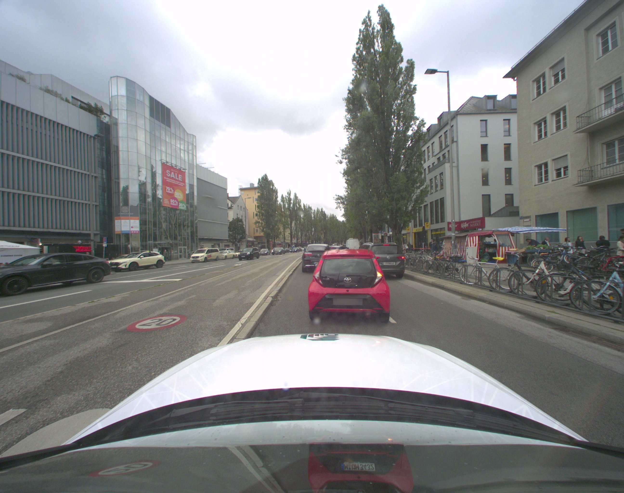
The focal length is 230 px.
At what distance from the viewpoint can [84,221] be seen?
3111cm

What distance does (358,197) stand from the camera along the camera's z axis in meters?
32.0

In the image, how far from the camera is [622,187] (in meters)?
15.4

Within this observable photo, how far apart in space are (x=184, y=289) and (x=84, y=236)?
118 feet

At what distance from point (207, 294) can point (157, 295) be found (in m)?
1.54

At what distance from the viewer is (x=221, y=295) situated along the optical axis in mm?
7017

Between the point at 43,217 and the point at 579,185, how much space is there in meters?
52.6

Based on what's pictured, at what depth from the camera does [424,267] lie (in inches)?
433

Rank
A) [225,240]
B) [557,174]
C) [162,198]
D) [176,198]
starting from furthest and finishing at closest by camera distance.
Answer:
[225,240] → [176,198] → [162,198] → [557,174]

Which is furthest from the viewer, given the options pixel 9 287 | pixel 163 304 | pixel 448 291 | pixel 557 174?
pixel 557 174

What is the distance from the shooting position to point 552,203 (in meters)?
20.0

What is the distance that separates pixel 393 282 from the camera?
937 cm

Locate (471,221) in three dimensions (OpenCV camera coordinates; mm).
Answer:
(19887, -2975, 30001)

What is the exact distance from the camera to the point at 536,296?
5592 mm

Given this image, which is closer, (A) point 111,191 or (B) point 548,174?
(B) point 548,174

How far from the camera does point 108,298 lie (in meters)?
6.99

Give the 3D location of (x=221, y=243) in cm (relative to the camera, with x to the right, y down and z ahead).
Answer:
(-2576, -52, 6356)

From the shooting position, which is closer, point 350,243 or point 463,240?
point 463,240

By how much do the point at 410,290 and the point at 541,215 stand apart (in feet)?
73.4

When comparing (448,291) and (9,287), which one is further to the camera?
(9,287)

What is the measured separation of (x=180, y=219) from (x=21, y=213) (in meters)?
17.1

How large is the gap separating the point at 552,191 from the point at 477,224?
9048 millimetres

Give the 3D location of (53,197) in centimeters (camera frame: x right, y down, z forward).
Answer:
(-3158, -563, 2806)
